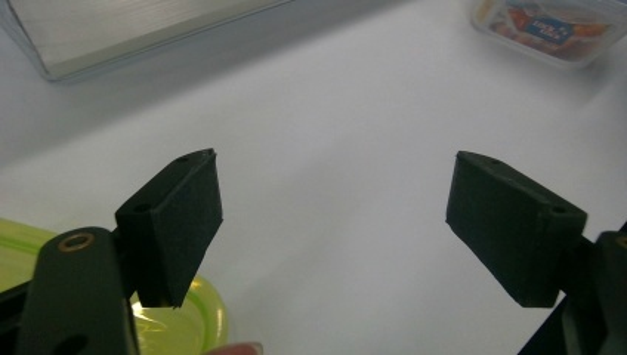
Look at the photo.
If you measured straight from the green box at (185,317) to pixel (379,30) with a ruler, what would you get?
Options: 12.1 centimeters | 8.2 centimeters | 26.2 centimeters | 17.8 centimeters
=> 26.2 centimeters
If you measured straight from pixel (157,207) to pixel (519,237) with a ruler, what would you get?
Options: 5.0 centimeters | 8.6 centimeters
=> 8.6 centimeters
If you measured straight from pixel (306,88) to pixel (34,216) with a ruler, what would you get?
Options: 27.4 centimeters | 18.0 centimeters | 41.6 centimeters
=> 18.0 centimeters
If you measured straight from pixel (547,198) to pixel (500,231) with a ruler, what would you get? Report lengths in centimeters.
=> 1.5 centimeters
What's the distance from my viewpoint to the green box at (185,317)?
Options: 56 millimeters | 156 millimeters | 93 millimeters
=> 156 millimeters
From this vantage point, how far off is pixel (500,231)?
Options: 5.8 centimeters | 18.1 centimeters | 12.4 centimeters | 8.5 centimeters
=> 8.5 centimeters
